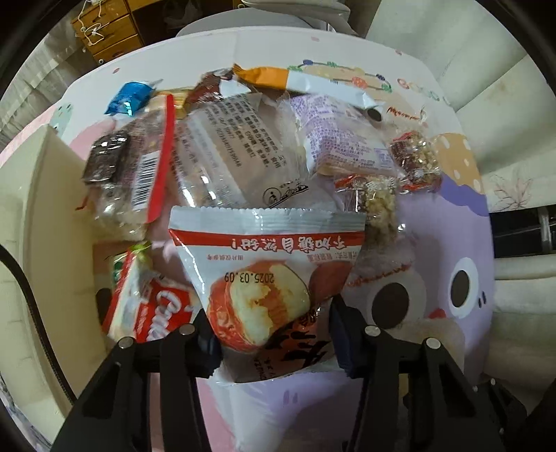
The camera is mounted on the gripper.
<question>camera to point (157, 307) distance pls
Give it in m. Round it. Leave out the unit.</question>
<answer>0.11</answer>
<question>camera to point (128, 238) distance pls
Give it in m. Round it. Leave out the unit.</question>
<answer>0.13</answer>
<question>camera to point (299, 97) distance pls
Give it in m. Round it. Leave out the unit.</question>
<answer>0.13</answer>
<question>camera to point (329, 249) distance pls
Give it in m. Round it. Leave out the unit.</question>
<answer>0.09</answer>
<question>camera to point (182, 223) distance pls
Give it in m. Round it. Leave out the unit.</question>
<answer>0.07</answer>
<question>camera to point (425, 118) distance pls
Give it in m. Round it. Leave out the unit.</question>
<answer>0.19</answer>
